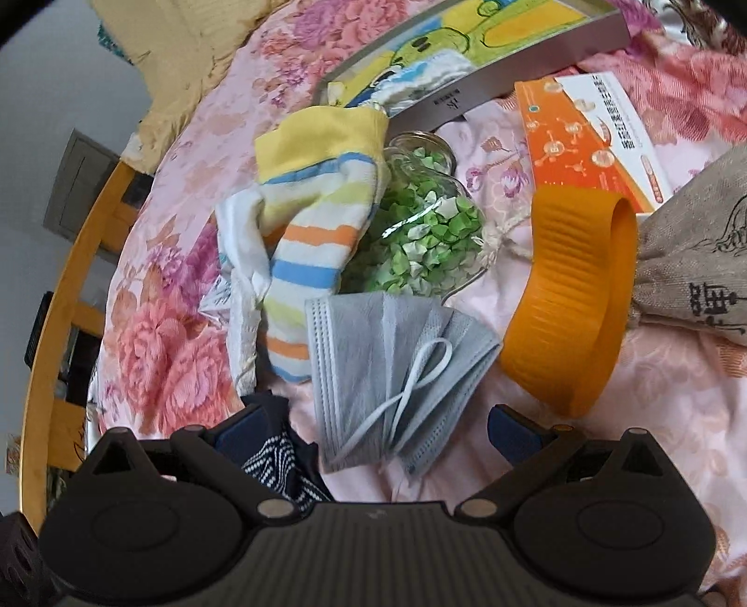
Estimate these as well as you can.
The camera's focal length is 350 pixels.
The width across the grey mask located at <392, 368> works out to 7.6 cm.
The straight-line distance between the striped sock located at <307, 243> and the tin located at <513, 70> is 21.7 cm.
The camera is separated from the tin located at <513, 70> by 20.6 cm.
